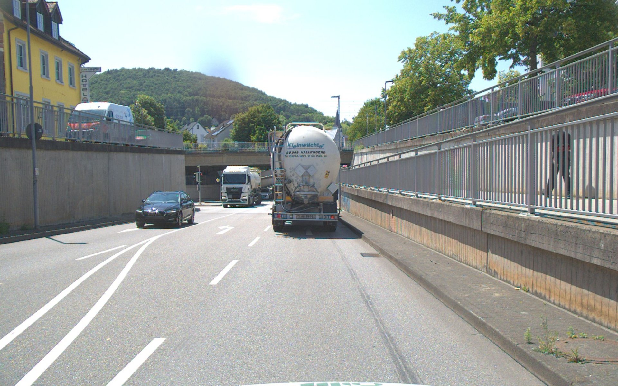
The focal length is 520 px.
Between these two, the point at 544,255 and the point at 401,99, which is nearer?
the point at 544,255

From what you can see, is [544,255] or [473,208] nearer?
[544,255]

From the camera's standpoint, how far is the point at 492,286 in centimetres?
758

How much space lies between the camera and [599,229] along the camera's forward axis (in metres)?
5.35

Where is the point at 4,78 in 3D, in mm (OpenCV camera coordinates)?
(-18532, -6378, 31124)

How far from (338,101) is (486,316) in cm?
3339

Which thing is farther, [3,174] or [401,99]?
[401,99]

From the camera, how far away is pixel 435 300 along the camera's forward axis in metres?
7.48

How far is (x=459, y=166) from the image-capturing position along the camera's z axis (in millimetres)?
10623

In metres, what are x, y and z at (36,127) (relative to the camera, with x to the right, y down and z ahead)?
(-9.55, -2.04, 17.90)

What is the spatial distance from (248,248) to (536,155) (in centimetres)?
866

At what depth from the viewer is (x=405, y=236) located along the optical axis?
15.9m

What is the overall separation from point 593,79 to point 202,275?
9.80m

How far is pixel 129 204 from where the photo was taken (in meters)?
28.4

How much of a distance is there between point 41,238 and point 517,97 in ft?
51.7

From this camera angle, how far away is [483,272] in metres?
8.77

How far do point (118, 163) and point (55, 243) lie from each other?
12345 mm

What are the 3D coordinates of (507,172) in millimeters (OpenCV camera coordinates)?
(3025, -260, 8116)

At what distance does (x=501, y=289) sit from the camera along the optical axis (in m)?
7.42

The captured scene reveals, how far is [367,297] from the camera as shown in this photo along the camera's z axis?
7662 mm

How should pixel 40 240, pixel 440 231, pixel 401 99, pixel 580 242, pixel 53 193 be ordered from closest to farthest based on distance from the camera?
pixel 580 242 → pixel 440 231 → pixel 40 240 → pixel 53 193 → pixel 401 99

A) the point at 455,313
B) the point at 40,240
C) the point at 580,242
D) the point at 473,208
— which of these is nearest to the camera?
the point at 580,242

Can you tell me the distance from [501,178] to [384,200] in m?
11.0
